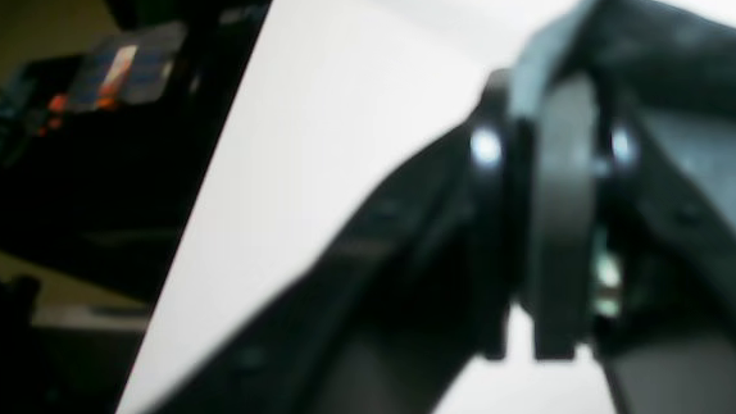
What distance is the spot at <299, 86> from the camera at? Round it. roughly 44 cm
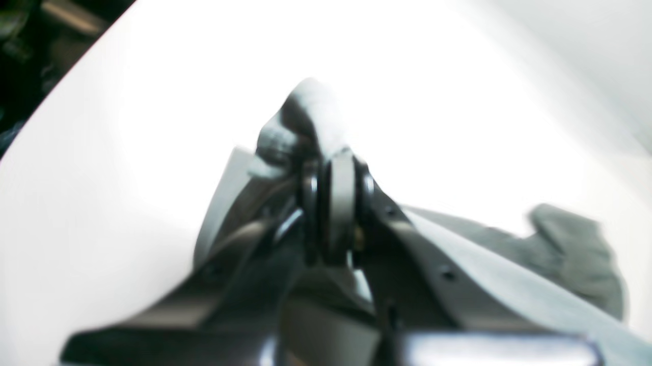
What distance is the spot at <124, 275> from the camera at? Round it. roughly 28 cm
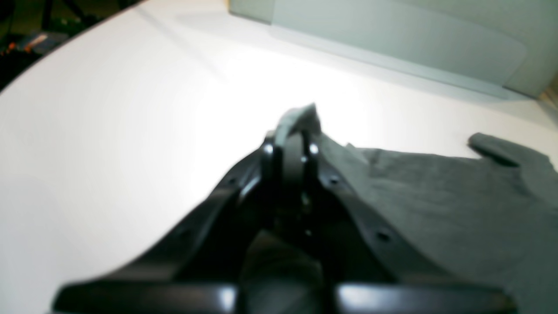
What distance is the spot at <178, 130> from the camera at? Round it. roughly 28 cm
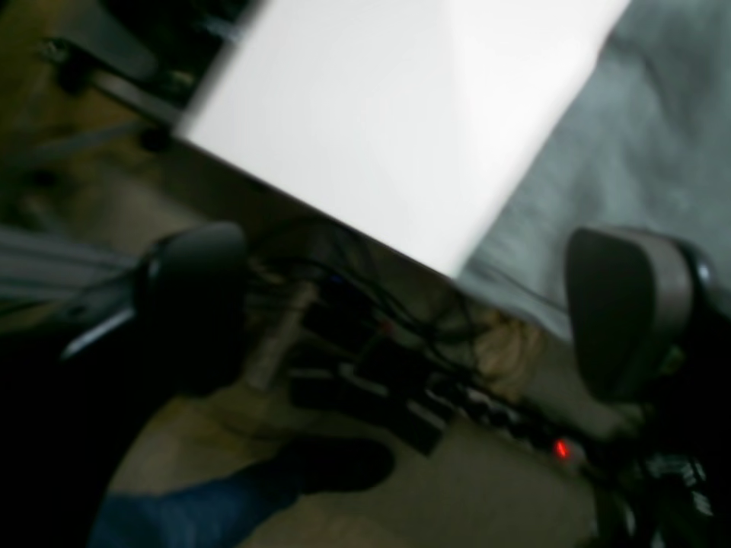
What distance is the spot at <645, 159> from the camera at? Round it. roughly 15 cm
